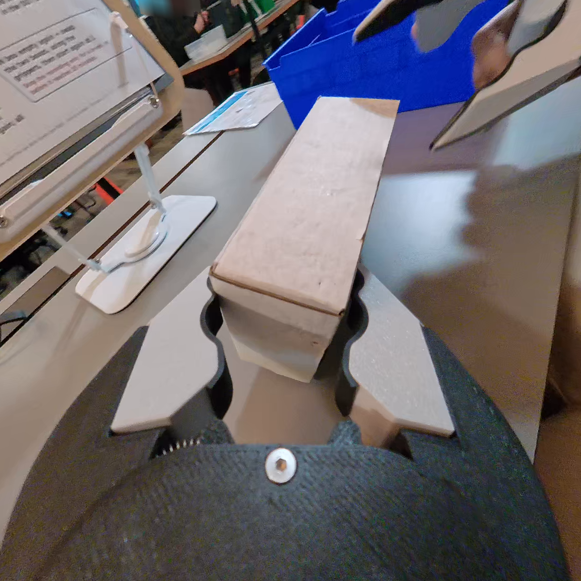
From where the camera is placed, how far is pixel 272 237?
0.103 m

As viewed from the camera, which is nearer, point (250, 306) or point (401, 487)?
point (401, 487)

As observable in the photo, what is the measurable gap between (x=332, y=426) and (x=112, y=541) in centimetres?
14.0

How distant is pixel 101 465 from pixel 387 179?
0.314 meters

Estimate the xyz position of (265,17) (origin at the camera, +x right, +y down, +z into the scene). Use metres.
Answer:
(-0.214, -2.272, 2.127)

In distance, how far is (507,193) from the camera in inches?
8.51

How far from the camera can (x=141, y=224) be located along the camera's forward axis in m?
0.443

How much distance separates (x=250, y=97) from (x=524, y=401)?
31.98 inches

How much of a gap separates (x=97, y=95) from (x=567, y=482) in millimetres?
502

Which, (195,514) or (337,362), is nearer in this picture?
(195,514)

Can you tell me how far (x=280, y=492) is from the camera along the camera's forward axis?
0.153 ft

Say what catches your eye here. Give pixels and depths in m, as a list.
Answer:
- grey table (460,299): 0.180 m
- blue bin (377,60): 0.311 m
- closed brown mailer box (310,199): 0.113 m
- paper sheet (241,111): 0.629 m
- white stand (145,249): 0.373 m

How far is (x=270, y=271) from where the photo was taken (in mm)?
94

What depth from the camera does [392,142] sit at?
1.049 ft

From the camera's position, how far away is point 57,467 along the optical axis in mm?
52

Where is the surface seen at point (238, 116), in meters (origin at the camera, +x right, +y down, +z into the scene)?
(-0.126, -0.417, 0.611)

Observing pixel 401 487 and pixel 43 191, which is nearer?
pixel 401 487

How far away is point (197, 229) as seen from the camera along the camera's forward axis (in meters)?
0.371
